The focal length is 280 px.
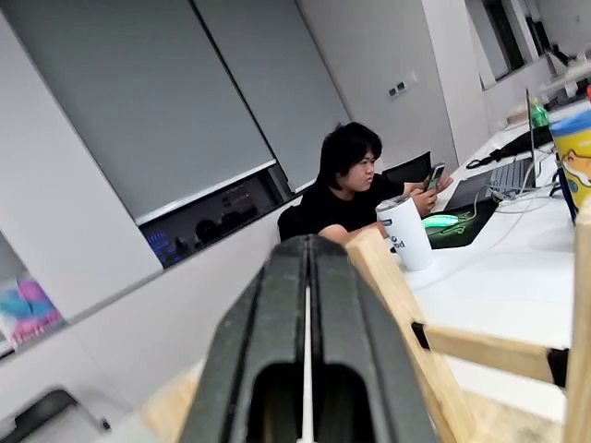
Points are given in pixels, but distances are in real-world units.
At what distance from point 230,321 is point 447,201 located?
0.933m

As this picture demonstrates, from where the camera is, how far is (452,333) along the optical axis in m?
0.202

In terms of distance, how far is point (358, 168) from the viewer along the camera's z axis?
3.272 feet

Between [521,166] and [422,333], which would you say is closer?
[422,333]

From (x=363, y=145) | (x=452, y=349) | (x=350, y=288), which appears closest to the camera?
(x=350, y=288)

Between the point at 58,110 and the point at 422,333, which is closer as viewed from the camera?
the point at 422,333

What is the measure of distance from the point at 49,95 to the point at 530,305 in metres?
1.852

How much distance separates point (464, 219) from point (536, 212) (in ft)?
0.489

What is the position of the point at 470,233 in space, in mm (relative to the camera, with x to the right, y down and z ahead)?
(385, -6, 630)

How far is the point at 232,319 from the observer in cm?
6.4

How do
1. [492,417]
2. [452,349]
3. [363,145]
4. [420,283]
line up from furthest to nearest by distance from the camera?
[363,145] > [420,283] > [492,417] > [452,349]

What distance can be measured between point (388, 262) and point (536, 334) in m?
0.254

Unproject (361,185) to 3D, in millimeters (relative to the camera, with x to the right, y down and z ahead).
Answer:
(230, -185, 1028)

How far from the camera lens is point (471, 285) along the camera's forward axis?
1.540ft

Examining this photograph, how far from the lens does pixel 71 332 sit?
1059 mm

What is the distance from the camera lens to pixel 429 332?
0.215 meters

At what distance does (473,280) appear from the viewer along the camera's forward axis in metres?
0.480

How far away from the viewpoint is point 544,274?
413 millimetres

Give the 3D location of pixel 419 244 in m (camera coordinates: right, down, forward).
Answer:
(0.252, 0.016, 0.586)

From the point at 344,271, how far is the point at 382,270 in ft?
0.514

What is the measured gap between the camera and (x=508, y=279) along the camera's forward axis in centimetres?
44.2

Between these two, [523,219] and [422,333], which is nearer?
[422,333]

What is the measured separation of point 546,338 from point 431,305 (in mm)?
163
